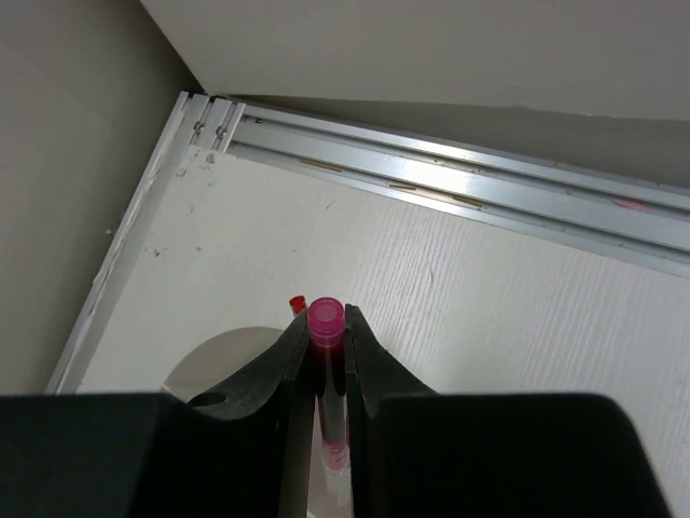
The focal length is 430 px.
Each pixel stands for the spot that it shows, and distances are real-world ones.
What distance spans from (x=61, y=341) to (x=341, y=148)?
0.35m

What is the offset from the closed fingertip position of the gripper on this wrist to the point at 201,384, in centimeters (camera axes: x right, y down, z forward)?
(-8.8, 5.9, 12.1)

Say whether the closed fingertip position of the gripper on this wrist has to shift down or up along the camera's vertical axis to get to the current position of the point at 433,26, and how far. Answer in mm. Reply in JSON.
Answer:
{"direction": "up", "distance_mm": 170}

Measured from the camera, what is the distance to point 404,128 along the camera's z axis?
378 millimetres

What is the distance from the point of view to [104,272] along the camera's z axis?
42.7cm

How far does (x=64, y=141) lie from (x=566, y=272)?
431 mm

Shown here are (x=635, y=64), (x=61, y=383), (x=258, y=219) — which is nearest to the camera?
(x=635, y=64)

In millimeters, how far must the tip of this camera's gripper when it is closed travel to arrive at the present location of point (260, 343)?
120

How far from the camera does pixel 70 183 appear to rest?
395 millimetres

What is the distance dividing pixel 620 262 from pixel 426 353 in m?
0.15

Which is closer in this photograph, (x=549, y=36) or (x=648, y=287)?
(x=549, y=36)

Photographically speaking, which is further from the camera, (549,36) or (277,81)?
(277,81)

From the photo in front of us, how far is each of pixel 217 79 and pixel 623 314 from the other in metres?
0.41

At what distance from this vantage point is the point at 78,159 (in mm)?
394

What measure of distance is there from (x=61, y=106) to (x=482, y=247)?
1.227 feet

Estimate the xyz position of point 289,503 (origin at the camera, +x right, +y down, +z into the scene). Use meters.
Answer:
(-0.010, 0.044, 0.077)

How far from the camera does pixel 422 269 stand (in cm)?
32.4

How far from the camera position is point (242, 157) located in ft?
1.37

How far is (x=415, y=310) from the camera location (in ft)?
1.04

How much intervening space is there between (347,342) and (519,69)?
0.25 meters

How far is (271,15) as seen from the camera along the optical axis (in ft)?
1.03

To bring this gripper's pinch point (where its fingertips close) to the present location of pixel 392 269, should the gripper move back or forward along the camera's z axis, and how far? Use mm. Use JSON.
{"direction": "forward", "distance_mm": 182}

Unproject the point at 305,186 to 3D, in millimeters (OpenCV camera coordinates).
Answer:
(-36, -66, 371)

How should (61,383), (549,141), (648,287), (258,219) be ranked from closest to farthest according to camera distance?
(648,287)
(549,141)
(258,219)
(61,383)

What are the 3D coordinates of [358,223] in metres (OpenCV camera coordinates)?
(0.009, -0.031, 0.348)

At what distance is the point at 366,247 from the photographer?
0.34 metres

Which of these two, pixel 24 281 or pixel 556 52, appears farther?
pixel 24 281
